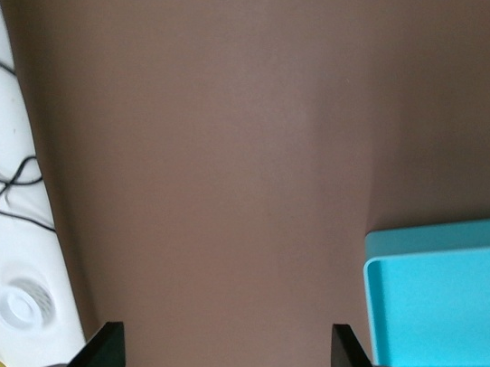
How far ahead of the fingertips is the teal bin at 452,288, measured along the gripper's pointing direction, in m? 0.295 metres forward.
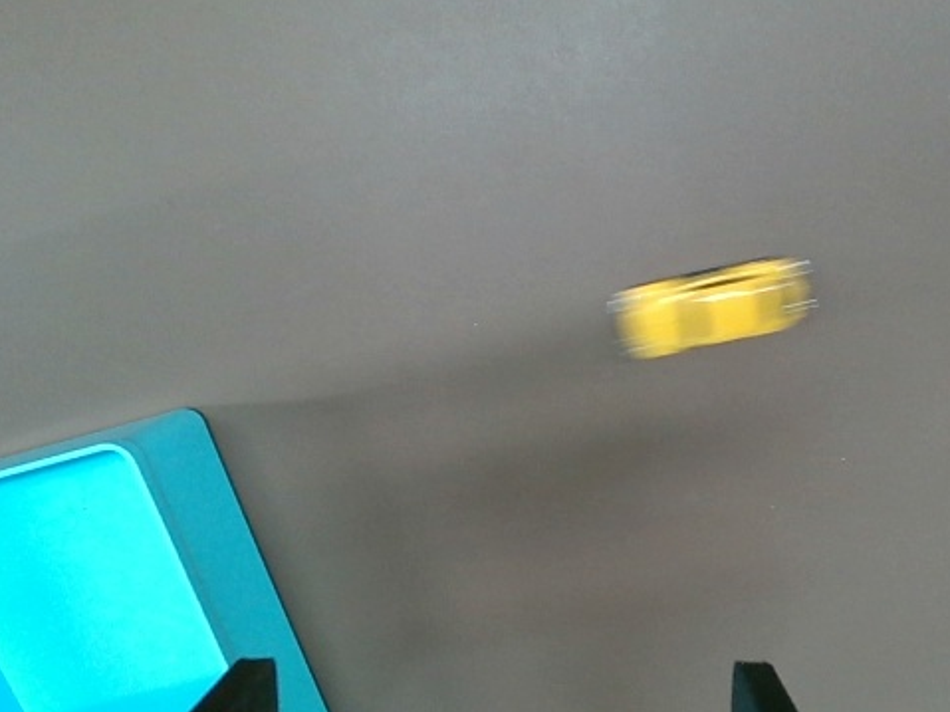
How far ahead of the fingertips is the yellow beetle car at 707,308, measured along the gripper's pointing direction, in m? 0.342 metres forward.
